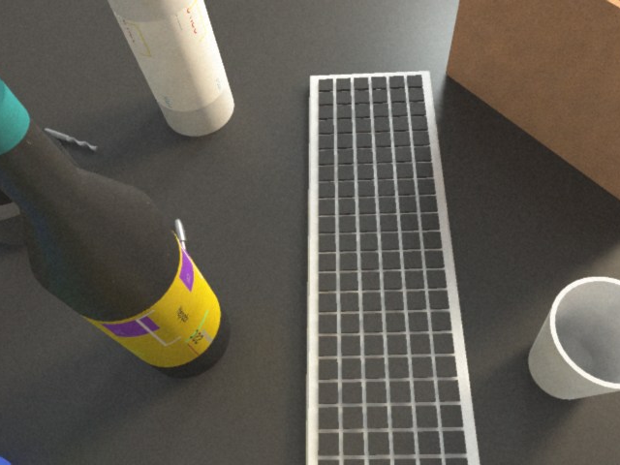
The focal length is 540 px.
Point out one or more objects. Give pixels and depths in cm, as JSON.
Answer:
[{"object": "bottle", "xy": [88, 232], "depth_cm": 27.2}, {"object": "keyboard", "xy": [382, 281], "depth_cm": 47.0}]

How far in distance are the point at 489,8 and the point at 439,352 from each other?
0.311 m

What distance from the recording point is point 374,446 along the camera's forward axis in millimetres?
405

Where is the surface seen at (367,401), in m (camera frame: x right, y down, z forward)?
(0.045, 0.132, 0.421)

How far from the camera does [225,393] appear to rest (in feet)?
1.476

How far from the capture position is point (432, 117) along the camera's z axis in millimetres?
549

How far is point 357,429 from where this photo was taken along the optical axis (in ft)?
1.360

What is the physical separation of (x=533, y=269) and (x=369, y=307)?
0.155m

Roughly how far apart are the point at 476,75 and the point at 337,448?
1.279ft

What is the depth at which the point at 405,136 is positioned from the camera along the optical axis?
0.537 metres

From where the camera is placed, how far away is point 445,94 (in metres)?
0.580

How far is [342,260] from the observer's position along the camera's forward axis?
479 mm

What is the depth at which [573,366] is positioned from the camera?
1.126ft

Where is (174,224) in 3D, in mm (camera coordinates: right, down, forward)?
(-130, -8, 523)

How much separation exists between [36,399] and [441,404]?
33.5cm
